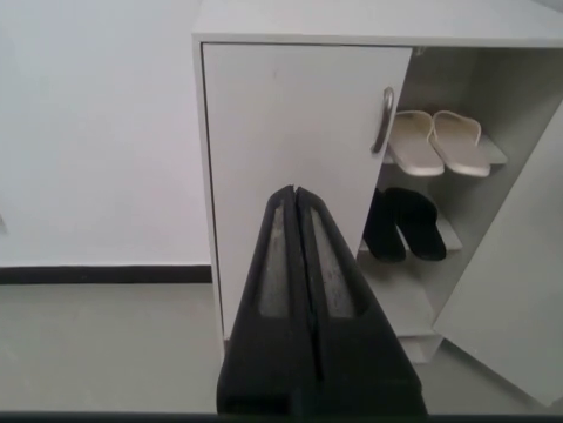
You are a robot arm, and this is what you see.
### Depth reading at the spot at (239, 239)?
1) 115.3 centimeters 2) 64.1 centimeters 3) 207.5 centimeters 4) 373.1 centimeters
2

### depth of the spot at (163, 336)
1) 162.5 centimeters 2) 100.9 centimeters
2

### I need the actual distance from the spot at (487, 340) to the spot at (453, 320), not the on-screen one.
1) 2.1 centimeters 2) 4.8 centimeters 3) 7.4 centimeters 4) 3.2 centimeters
3

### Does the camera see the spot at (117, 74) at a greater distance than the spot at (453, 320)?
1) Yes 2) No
2

